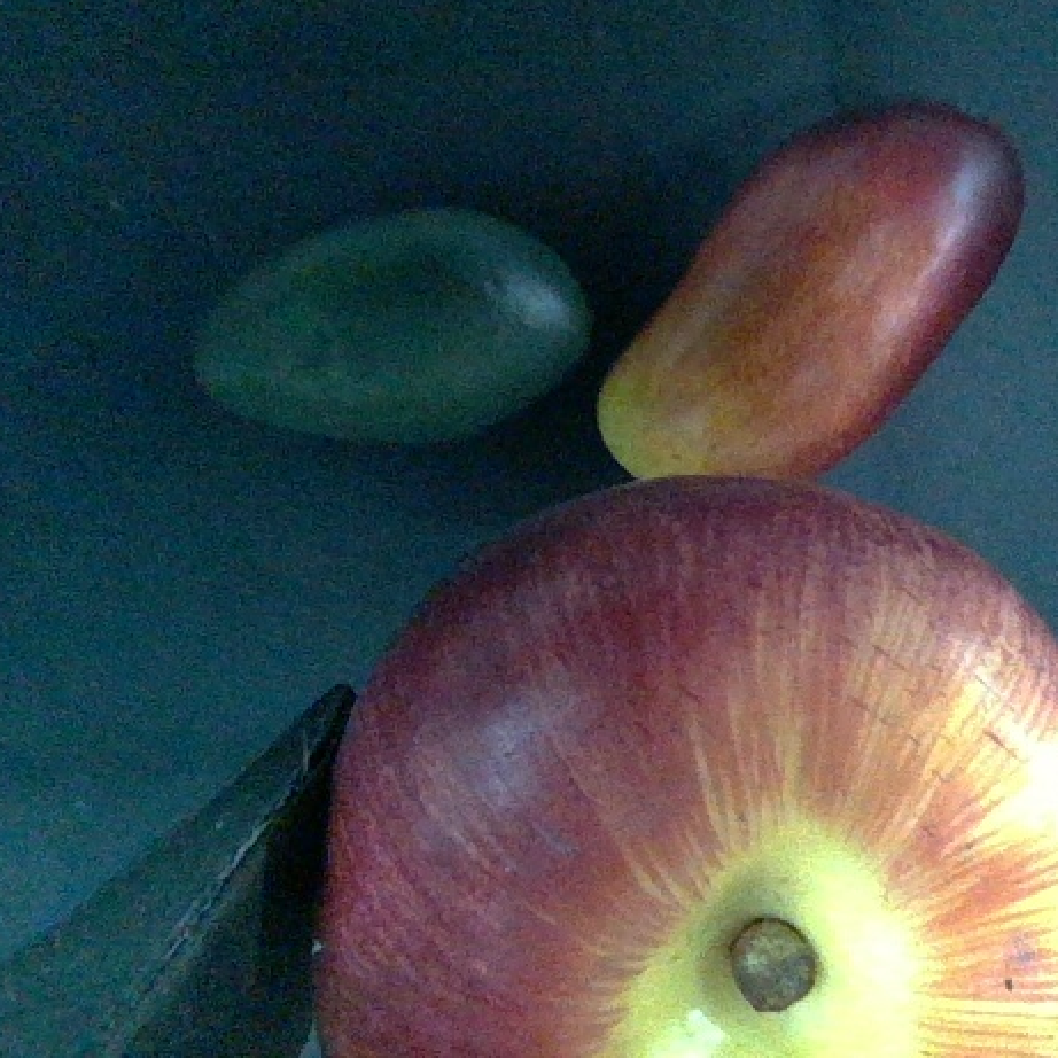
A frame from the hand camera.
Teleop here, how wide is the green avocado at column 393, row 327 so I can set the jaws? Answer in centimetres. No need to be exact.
Roughly 6 cm
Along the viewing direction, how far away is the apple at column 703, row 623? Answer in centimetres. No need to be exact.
Roughly 7 cm
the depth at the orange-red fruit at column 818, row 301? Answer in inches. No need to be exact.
Roughly 8 in
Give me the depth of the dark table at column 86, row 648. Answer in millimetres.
Roughly 245 mm
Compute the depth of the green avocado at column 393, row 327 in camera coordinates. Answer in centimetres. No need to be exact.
Roughly 21 cm
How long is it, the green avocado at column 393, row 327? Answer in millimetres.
Roughly 97 mm
